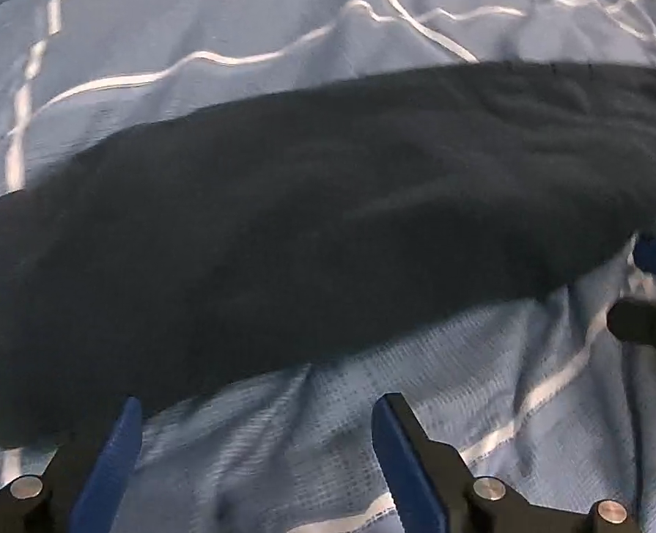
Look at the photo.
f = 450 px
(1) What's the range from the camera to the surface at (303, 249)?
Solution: 16.2 cm
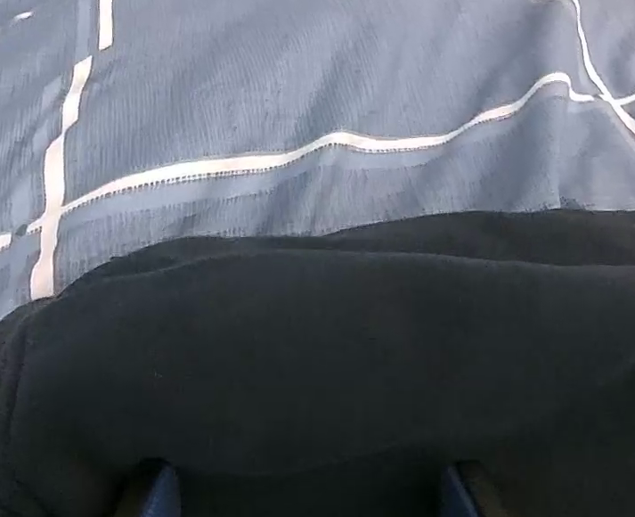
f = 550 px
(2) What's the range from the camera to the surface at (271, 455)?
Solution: 10.2 cm
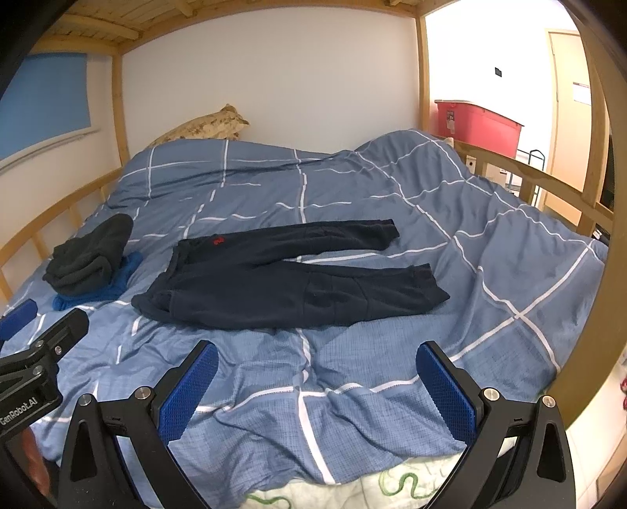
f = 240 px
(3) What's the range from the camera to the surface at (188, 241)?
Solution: 48.2 cm
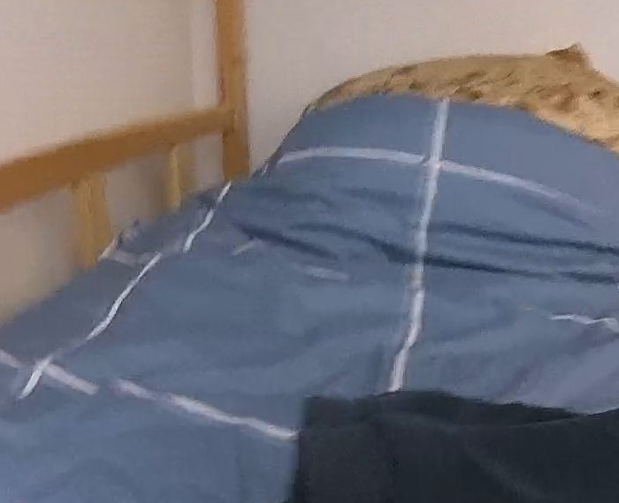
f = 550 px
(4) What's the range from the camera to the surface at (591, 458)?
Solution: 19.8 cm
